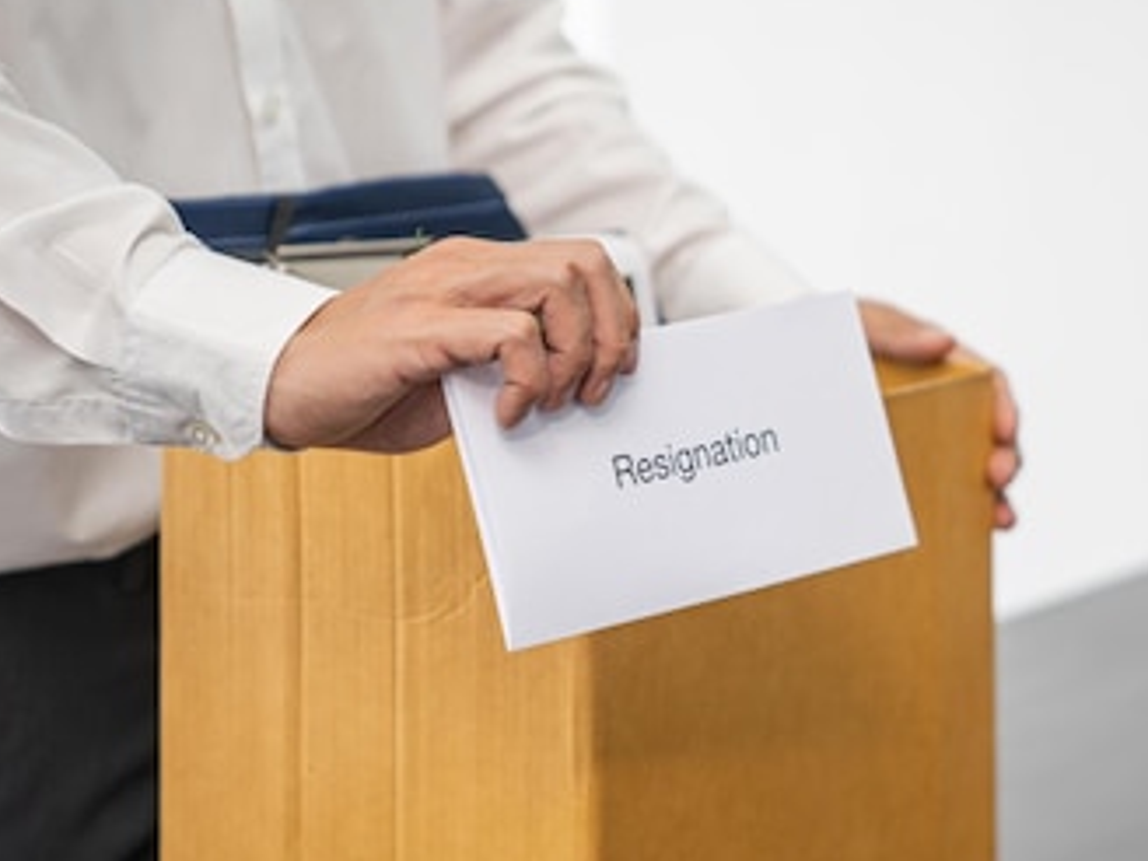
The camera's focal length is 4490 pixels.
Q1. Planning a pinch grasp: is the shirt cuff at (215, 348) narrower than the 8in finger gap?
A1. yes

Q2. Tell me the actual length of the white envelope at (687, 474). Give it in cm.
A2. 20.3cm

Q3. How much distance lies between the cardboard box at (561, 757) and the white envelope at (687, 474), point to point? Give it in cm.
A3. 16.1cm

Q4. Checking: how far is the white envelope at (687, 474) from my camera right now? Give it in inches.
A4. 85.9in

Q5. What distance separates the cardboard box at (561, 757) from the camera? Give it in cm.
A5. 222.4cm

